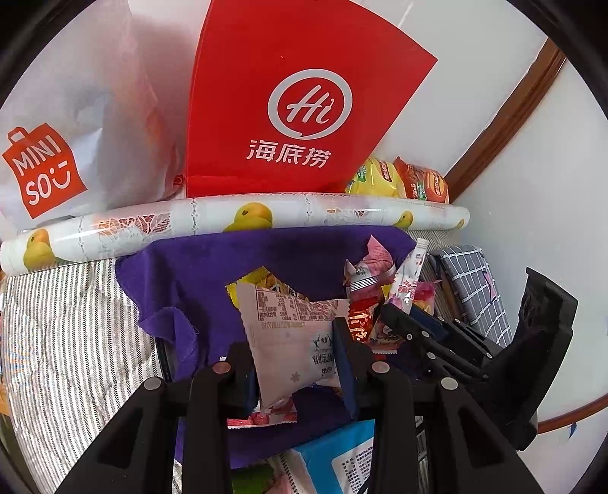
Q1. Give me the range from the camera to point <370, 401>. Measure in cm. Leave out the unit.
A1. 6.6

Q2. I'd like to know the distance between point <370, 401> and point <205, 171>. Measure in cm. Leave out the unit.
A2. 25.4

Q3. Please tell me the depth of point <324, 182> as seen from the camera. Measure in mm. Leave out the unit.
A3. 297

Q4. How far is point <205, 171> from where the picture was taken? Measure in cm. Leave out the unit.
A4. 22.9

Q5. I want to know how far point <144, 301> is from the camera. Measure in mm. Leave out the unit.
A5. 172

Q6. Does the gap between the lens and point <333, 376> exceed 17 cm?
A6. Nope.

